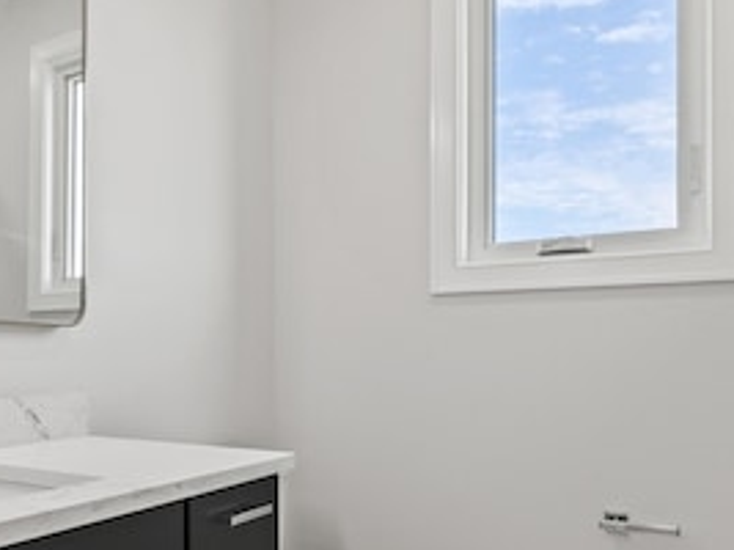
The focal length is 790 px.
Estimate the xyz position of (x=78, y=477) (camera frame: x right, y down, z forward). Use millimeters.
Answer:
(-456, 319, 1171)

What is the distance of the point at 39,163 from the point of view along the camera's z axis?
1.64m

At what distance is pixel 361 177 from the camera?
245 cm

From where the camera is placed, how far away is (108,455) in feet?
4.64

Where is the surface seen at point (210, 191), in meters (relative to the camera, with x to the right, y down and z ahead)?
(-0.45, -0.24, 2.24)

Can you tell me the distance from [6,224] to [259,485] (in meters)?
0.75

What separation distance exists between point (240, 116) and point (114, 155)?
63 cm

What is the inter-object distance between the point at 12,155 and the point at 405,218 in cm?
116

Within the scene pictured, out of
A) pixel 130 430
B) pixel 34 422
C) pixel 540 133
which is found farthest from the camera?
pixel 540 133

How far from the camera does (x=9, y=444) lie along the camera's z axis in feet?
4.80

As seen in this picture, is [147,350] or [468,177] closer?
[147,350]

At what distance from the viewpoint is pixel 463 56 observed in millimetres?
2386

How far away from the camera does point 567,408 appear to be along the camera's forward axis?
2158 mm

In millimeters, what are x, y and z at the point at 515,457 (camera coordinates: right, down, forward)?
(368, 487, 2191)

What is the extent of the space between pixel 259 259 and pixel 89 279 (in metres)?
0.78

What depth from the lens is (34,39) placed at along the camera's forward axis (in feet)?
5.43

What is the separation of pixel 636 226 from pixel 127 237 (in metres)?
1.27

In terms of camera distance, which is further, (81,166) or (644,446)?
(644,446)

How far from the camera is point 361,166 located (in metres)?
2.46

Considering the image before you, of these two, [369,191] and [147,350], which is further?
[369,191]

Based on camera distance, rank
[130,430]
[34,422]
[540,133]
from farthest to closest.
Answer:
[540,133] → [130,430] → [34,422]

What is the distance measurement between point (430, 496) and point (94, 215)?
1.21m

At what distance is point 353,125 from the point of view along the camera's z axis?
2481 mm
